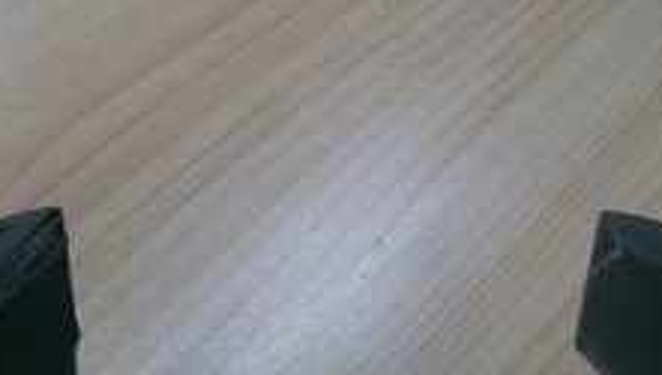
Q: For point <40, 358> and point <118, 337>, which is farther from the camera?
A: point <118, 337>
Q: What is the direct line distance between point <531, 343> and point <40, 358>, in cm?
A: 9.9
Q: Depth of point <531, 343> from the viewer, in cm?
A: 13.9
Q: From the camera, how far is point <492, 181>, in cm?
A: 16.4
Q: how far is point <381, 349> from point <492, 181> in real life
In cm, please.
A: 5.4
